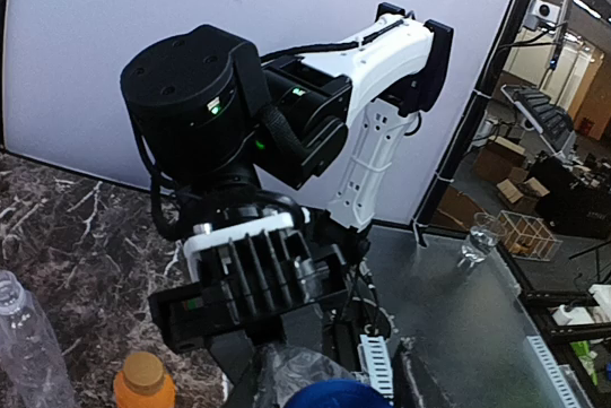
[request] From the camera's view, which side of the orange bottle near (x=142, y=384), right or left, is nearer to the gripper? Answer in JSON.
[reply] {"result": "right"}
[request] To push the orange bottle near (x=142, y=384) off the farther of the photo's left and right edges, which side of it do I poke, right or left? Answer in JSON.
[reply] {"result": "left"}
[request] If the blue cap near (x=333, y=401) and the orange bottle near (x=142, y=384) were slid sideways until both sat on one line of sight from the camera, which would be hidden behind the other, the orange bottle near (x=142, y=384) or the blue cap near (x=333, y=401)? Answer in JSON.
[reply] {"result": "the orange bottle"}
[request] Someone says the blue cap near (x=333, y=401) is farther from the camera than the orange bottle near (x=142, y=384). Are they right? Answer in JSON.
[reply] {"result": "no"}
